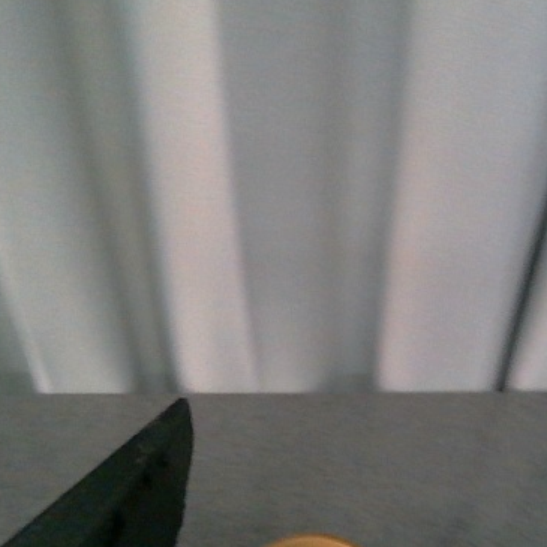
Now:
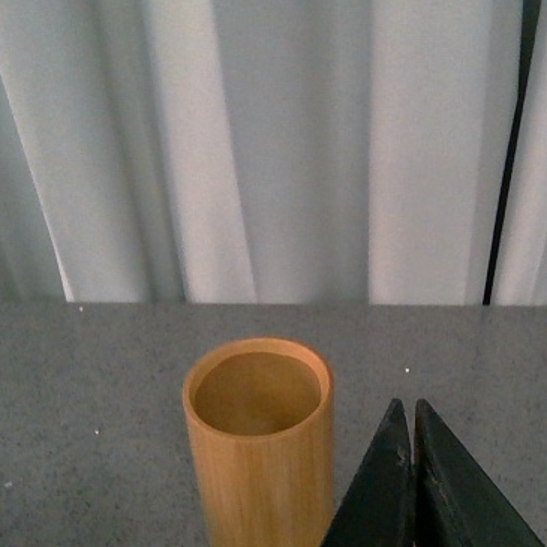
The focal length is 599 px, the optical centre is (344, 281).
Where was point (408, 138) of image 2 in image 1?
[435, 231]
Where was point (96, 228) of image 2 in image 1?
[75, 319]
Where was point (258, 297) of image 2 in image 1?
[259, 385]
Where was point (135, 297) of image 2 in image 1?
[119, 387]
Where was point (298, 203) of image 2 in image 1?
[307, 291]
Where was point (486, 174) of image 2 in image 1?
[515, 265]
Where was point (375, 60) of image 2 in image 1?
[404, 150]
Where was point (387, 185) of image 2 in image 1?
[407, 275]
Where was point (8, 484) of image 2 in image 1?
out of view
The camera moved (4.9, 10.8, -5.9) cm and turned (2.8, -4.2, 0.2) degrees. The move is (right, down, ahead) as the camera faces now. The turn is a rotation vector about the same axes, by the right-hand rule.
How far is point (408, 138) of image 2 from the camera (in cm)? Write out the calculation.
Match in image 1: (435, 231)
Lens distortion: small
Corrected for the turn = (435, 231) rotated by (-2.8, 4.2, -0.2) degrees = (480, 260)
Shift in y = 260 − 138 = 122 px
Pixels from centre = 260 − 281 = -21 px
Depth = (focal length × move down − pixels from centre × move ahead) ÷ shift = (599 × 10.8 − (-21) × (-5.9)) ÷ 122 = (6469.2 − 123.9) ÷ 122 = 6345.3 ÷ 122 = 52.0 cm
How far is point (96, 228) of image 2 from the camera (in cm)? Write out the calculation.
Match in image 1: (75, 319)
Lens distortion: small
Corrected for the turn = (75, 319) rotated by (-2.8, 4.2, -0.2) degrees = (125, 348)
Shift in y = 348 − 228 = 120 px
Pixels from centre = 348 − 281 = 67 px
Depth = (focal length × move down − pixels from centre × move ahead) ÷ shift = (599 × 10.8 − 67 × (-5.9)) ÷ 120 = (6469.2 − (-395.3)) ÷ 120 = 6864.5 ÷ 120 = 57.2 cm
